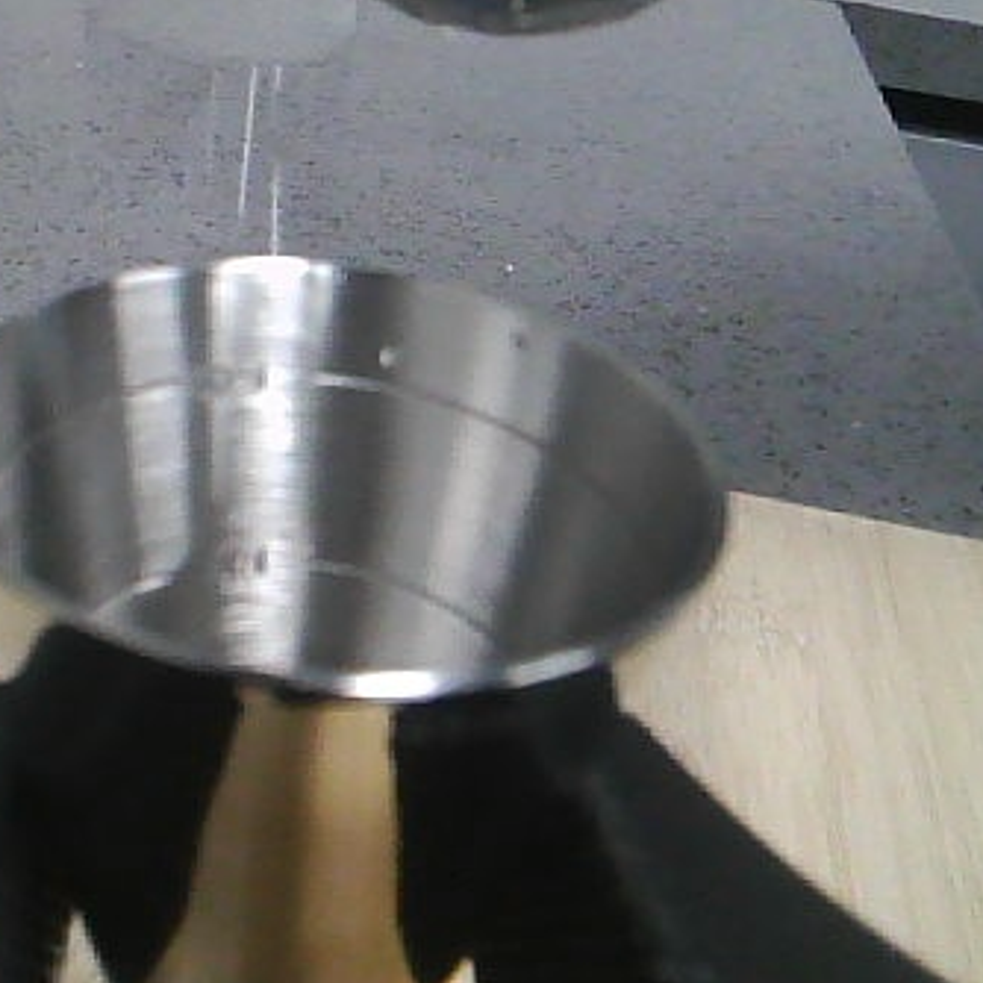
Operator: wrist view, how much up or down to line the jaws with the jigger @ (325, 478)?
Robot: 0.020 m up
Operator: Give the lateral move that would center the gripper on the jigger @ (325, 478).
Robot: 0.003 m to the right
